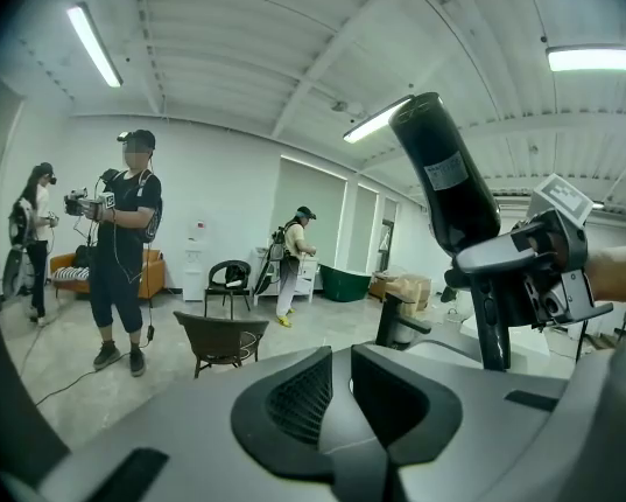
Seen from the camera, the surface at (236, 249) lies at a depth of 2.75 meters.
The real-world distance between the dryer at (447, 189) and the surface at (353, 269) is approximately 3.99 meters.
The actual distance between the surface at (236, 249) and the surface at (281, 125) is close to 1.99 meters.
